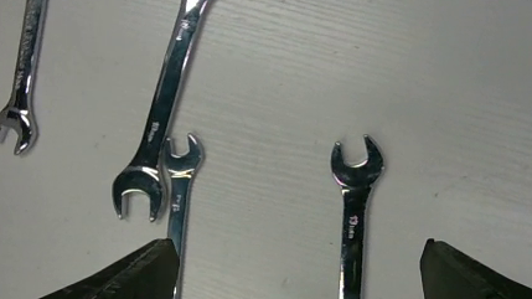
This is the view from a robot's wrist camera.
Would the test x > width / 2 evaluate to true for the silver wrench at x=141, y=178?
Answer: no
Is the pixel column number of the small wrench at x=182, y=166 higher than that of the image's centre column?
Answer: no
For someone looking through this camera's viewfinder, is the silver wrench at x=141, y=178 on their right or left?
Answer: left
